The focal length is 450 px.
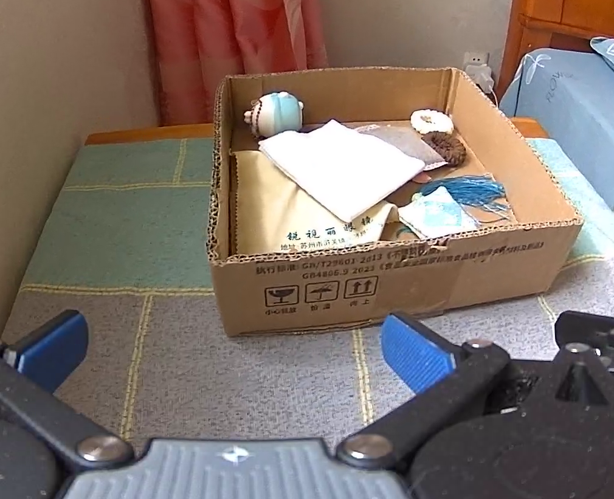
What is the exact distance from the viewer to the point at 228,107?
1.329 ft

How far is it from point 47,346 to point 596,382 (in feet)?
0.427

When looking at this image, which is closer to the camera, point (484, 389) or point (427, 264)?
point (484, 389)

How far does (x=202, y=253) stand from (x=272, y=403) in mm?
139

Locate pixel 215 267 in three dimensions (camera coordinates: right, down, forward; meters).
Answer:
(-0.049, 0.010, 0.243)

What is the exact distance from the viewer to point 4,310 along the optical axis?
0.305 meters

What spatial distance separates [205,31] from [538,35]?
0.874 metres

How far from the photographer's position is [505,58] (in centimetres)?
114.3

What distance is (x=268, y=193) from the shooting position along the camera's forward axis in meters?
0.365

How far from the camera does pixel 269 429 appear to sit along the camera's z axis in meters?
0.255

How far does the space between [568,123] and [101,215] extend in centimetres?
96.8

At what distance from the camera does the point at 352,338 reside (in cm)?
30.1

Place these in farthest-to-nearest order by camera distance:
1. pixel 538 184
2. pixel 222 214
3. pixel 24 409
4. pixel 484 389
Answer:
pixel 538 184, pixel 222 214, pixel 484 389, pixel 24 409

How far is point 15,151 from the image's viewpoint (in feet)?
1.060

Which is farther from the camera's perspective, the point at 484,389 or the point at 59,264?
the point at 59,264

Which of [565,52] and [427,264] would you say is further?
[565,52]

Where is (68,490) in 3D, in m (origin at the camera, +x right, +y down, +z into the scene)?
(-0.030, 0.033, 0.048)

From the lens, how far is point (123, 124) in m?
0.618

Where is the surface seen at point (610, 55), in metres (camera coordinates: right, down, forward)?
(0.845, -0.480, 0.934)

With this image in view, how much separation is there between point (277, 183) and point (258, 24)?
1.751ft

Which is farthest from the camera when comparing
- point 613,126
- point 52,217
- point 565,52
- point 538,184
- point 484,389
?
point 565,52

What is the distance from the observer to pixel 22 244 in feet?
1.112

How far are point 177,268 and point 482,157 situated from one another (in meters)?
0.299
